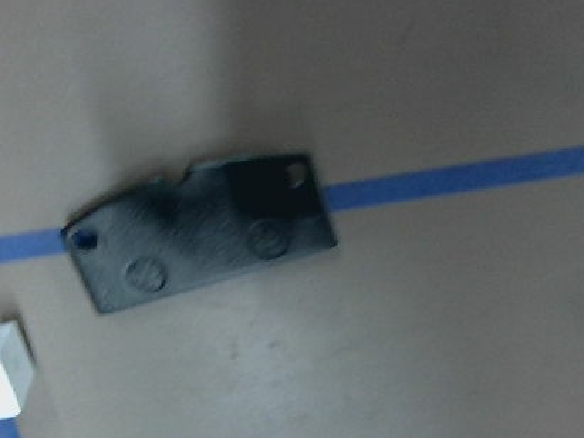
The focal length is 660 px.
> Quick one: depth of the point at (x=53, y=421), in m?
0.249 m
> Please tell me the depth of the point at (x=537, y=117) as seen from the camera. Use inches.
9.1 in
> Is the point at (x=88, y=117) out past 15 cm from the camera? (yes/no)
Yes
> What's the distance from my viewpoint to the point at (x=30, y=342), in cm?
23.9 cm
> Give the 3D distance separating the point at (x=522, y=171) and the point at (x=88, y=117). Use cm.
14.9 cm
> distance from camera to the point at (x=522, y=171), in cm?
23.6 cm
